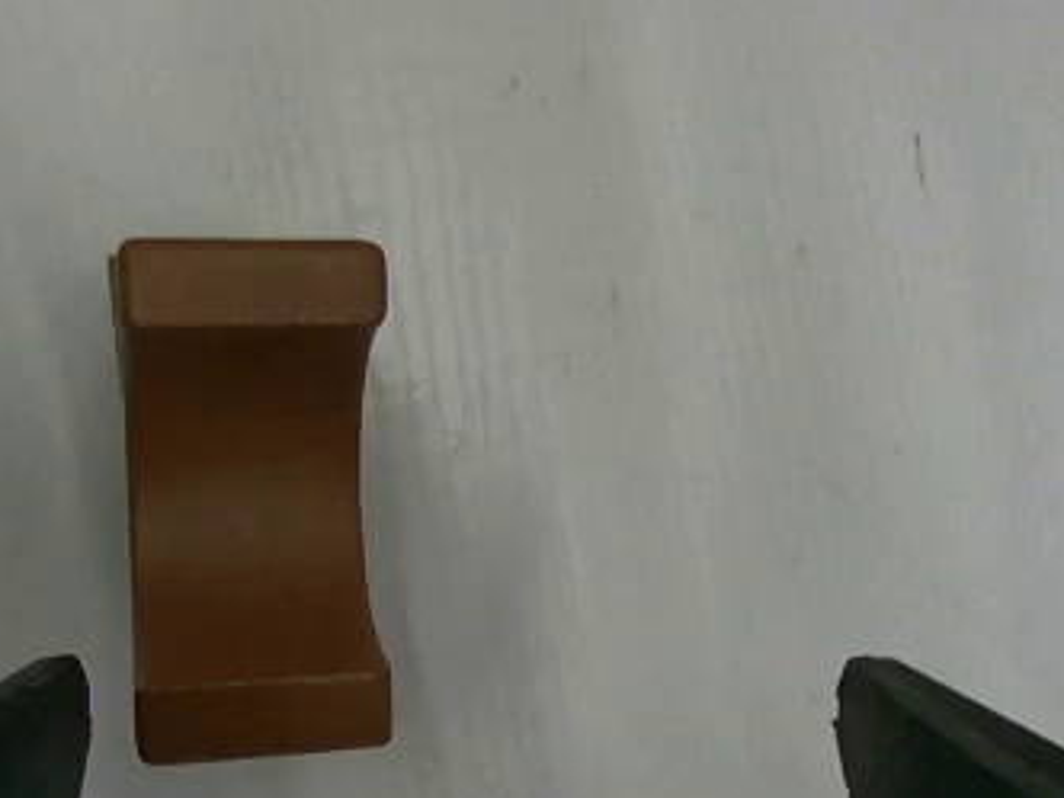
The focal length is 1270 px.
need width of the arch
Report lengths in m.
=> 0.028 meters.
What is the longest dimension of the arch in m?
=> 0.058 meters.
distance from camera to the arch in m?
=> 0.151 meters.
